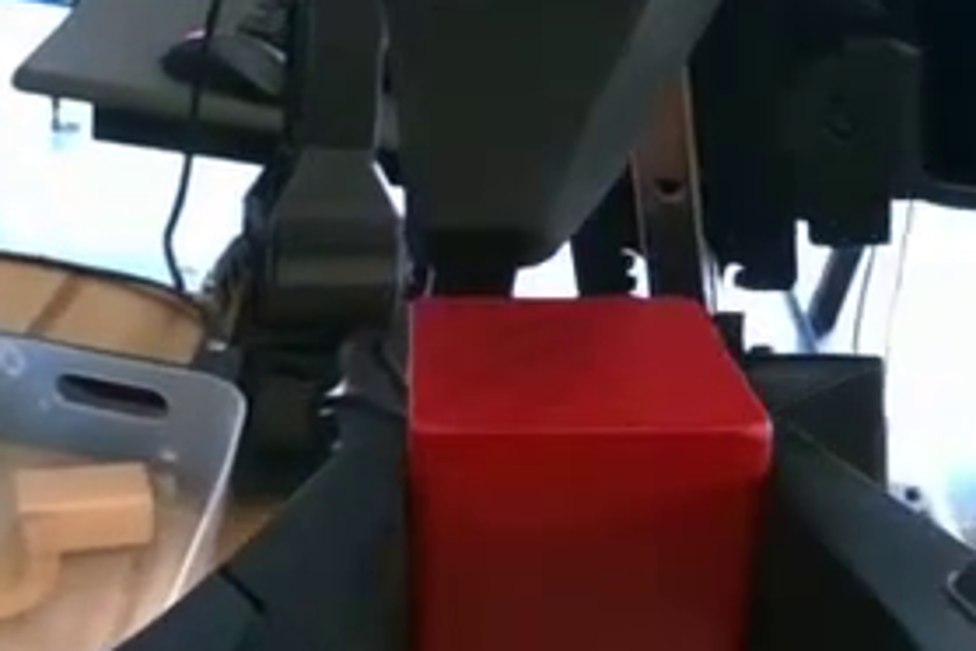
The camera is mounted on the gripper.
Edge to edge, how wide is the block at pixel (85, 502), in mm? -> 42 millimeters
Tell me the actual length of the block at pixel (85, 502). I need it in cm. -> 6.0 centimeters
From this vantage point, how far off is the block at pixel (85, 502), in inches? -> 21.0 inches
